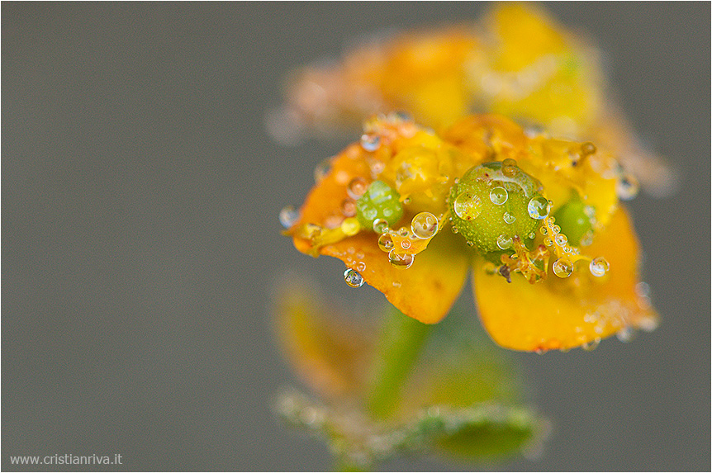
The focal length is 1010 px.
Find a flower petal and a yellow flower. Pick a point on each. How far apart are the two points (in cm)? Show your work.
Flower petal: at (569, 299), depth ≈ 3.4 cm
Yellow flower: at (493, 223), depth ≈ 3.2 cm
Offset in the image plane ≈ 0.4 cm
Depth offset = 3.4 - 3.2 = 0.2 cm
Straight-line distance = √(offset in the image plane² + depth offset²) = √(0.4² + 0.2²) = 0.4 cm
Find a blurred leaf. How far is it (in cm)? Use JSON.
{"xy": [416, 430], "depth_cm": 3.7}
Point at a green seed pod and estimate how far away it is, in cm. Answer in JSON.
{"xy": [496, 205], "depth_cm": 3.1}
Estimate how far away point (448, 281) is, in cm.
3.3
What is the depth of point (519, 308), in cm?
3.3
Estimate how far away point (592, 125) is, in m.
0.050
